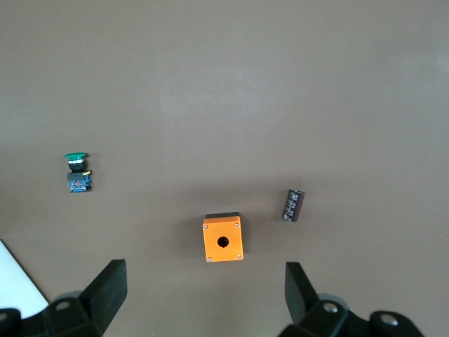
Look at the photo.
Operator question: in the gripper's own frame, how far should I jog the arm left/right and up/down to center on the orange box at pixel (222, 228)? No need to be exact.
right: 1 centimetre, then down: 9 centimetres
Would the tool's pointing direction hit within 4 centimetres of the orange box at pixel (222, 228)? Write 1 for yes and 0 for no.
0
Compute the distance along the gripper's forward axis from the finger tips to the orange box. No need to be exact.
35 centimetres
